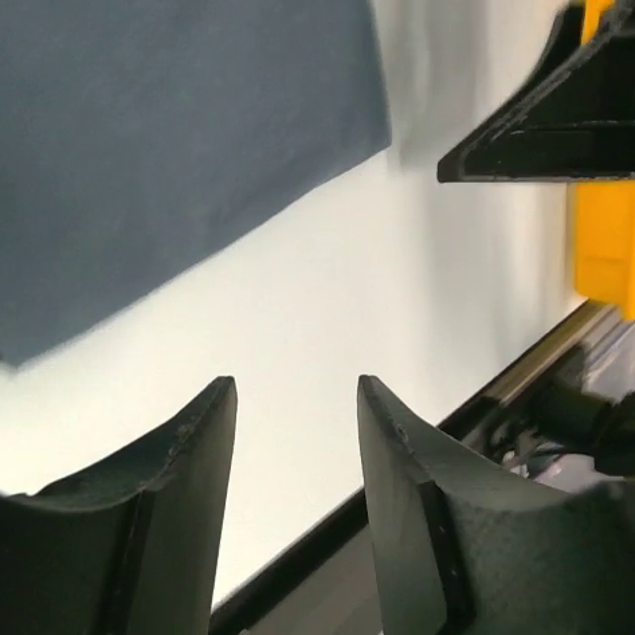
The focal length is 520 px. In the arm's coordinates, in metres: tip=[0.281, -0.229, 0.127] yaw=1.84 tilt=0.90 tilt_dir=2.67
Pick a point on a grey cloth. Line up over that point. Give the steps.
Grey cloth: at (67, 151)
Where the gripper would land: (126, 310)
Gap right in the image ≈ -0.021 m
Gap up in the image ≈ 0.068 m
Image right, in the arm's axes = (cos(yaw), sin(yaw)) = (cos(1.84), sin(1.84)) = (-0.266, 0.964)
Image up, in the arm's axes = (-sin(yaw), cos(yaw)) = (-0.964, -0.266)
Move = gap right * image right + gap up * image up = -0.021 * (-0.266, 0.964) + 0.068 * (-0.964, -0.266) = (-0.060, -0.038) m
New position = tip + move = (0.281, -0.229) + (-0.060, -0.038) = (0.221, -0.267) m
Distance to move = sqrt((-0.060)^2 + (-0.038)^2) = 0.071 m
Lined up to begin with (within 0.02 m)? 0.071 >= 0.02, so no
